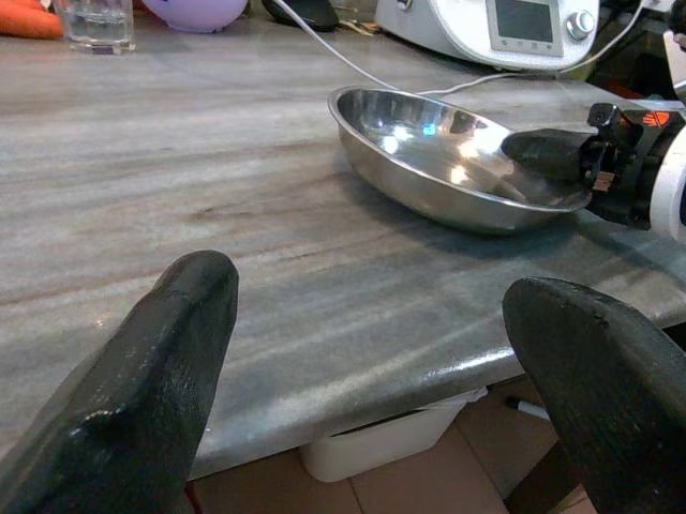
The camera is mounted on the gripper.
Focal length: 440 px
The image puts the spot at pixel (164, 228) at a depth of 19.1 centimetres.
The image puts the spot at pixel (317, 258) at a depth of 18.9 centimetres.
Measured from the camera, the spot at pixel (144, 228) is 18.9 centimetres away.
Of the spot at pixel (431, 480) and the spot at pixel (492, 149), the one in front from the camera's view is the spot at pixel (492, 149).
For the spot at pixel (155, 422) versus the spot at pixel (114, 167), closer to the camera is the spot at pixel (155, 422).
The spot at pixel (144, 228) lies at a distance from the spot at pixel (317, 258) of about 7.6 centimetres.
